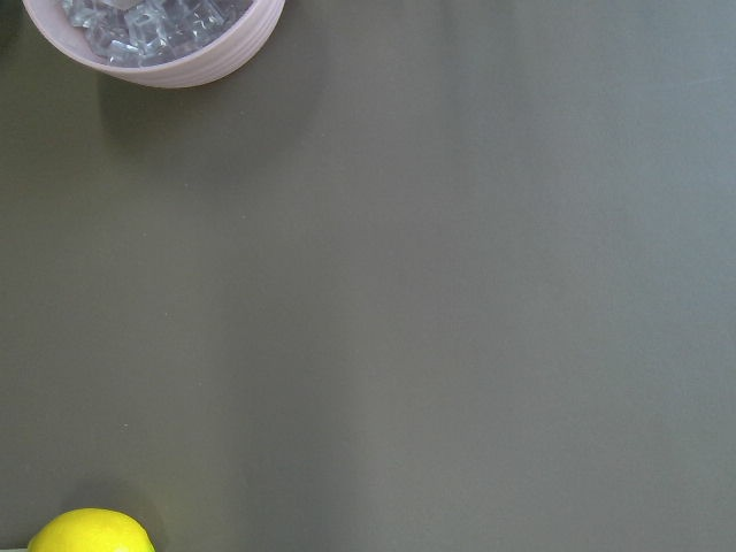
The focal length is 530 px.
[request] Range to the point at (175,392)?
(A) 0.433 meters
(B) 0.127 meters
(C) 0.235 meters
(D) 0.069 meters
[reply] A
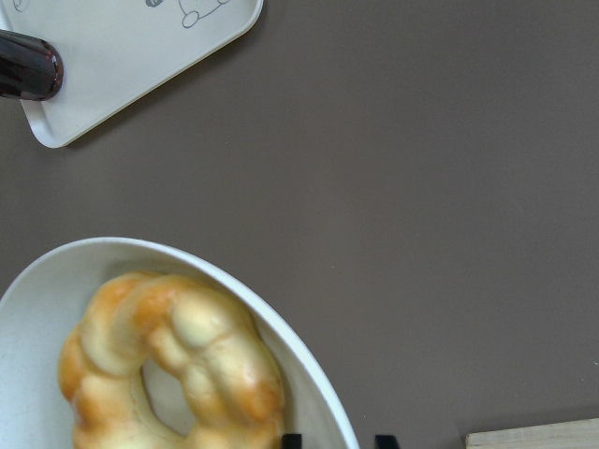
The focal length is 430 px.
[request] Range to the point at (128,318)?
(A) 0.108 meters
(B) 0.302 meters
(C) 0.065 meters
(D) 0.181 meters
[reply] D
